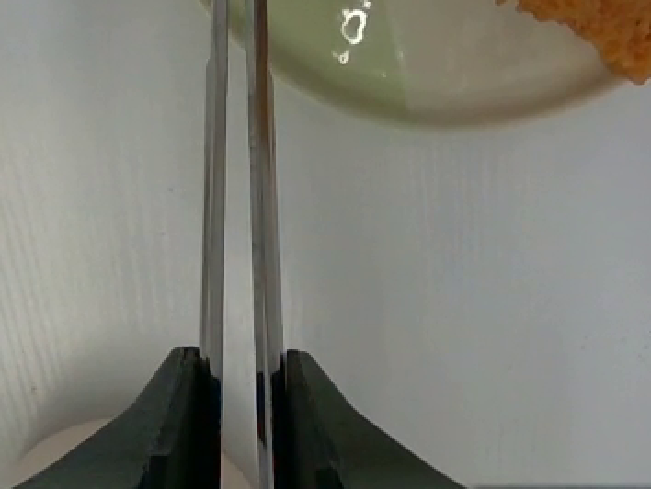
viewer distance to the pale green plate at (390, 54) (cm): 24.0
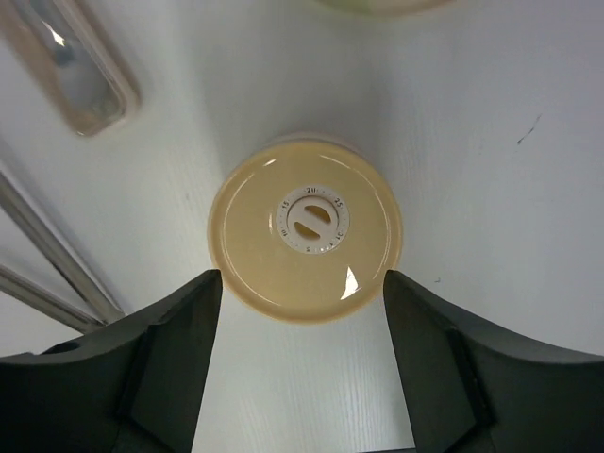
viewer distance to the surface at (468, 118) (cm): 25.8
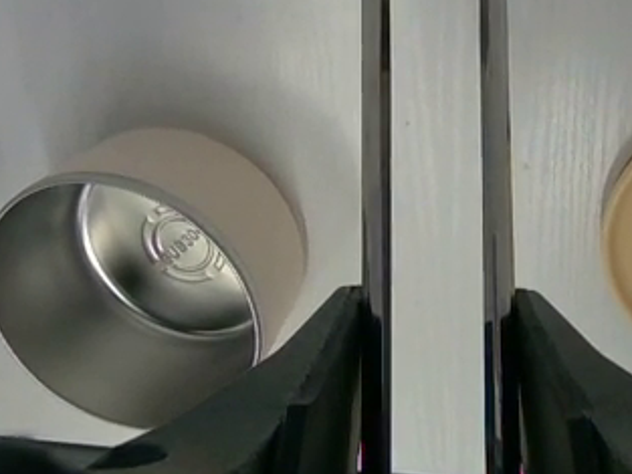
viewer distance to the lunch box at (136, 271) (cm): 38.9
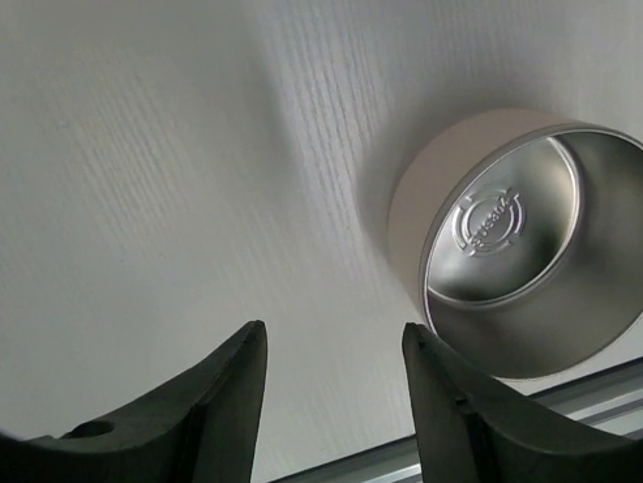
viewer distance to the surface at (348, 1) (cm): 21.7
